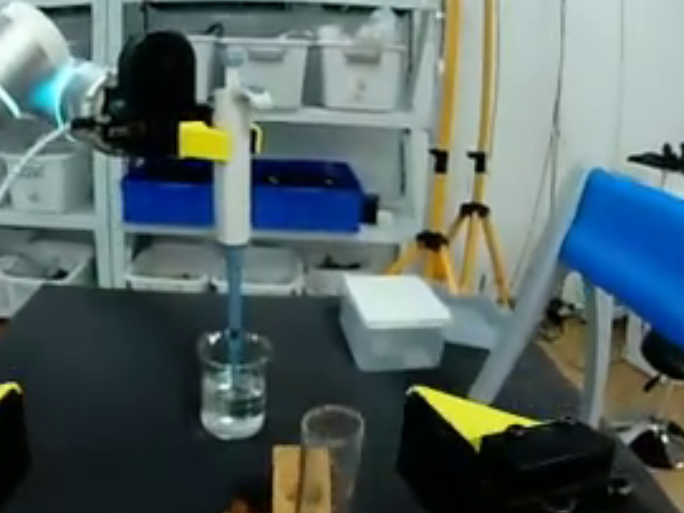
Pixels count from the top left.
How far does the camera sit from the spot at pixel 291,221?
Around 1.825 m.

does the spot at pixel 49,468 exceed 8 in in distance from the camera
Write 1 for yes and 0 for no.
1

